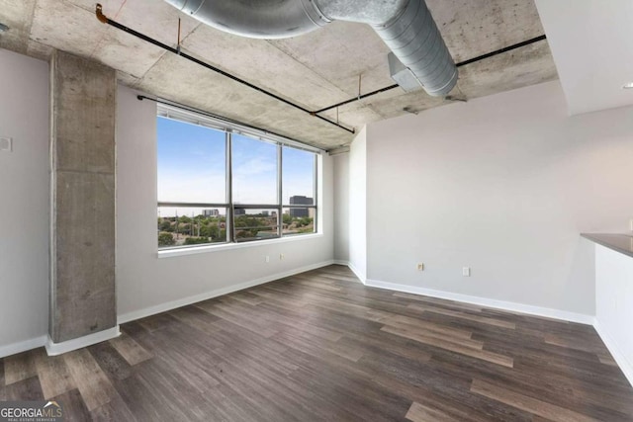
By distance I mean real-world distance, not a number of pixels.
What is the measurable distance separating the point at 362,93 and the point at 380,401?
3351mm

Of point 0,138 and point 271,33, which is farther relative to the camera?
point 0,138

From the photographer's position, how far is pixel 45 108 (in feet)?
8.68

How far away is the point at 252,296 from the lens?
13.1 ft

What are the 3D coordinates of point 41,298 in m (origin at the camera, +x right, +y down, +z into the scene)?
(-2.79, 0.89, 2.60)

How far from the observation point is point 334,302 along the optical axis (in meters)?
3.74

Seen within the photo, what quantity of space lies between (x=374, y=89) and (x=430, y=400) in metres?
3.28

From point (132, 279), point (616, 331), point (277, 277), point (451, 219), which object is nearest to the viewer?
point (616, 331)

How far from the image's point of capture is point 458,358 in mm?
2322

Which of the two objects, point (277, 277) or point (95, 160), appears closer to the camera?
point (95, 160)

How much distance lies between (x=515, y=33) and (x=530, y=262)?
2.64 meters

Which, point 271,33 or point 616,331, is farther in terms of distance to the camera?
point 616,331

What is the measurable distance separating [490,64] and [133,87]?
417cm

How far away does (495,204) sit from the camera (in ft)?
11.5

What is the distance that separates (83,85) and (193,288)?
273 cm

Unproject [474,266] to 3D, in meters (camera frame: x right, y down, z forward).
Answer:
(2.24, 0.79, 3.65)

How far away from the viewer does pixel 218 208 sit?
14.1 ft

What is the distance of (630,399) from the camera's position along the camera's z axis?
1.80 meters

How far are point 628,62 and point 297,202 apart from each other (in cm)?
490

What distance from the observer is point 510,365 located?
2213 millimetres

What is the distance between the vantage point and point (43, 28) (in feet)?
7.11

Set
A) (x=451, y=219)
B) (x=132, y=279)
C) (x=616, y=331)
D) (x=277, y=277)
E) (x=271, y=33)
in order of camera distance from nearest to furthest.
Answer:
(x=271, y=33) < (x=616, y=331) < (x=132, y=279) < (x=451, y=219) < (x=277, y=277)

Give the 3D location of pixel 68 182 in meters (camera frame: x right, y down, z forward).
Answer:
(-2.43, -0.28, 2.52)
